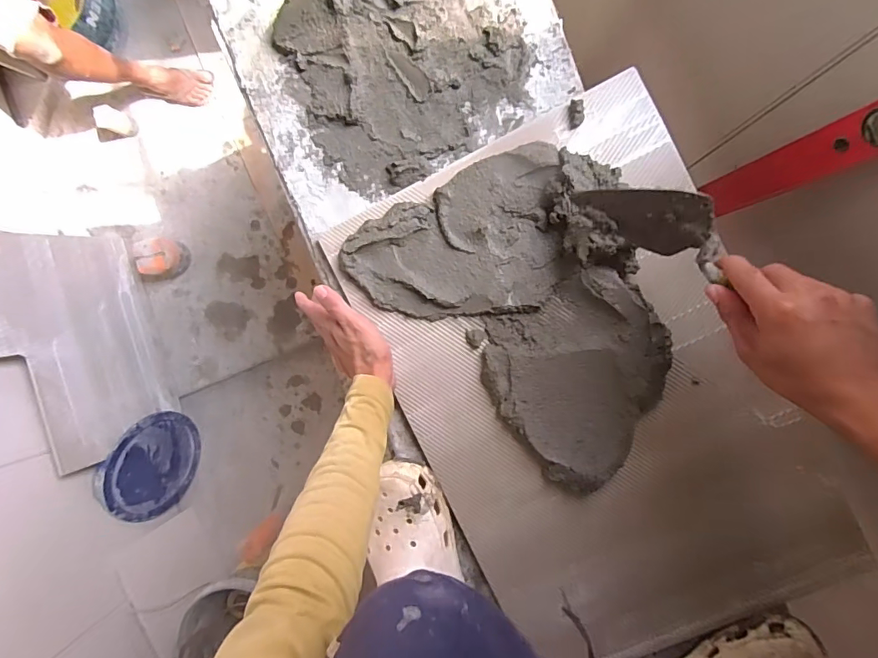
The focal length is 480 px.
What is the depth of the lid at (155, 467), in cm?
135.9
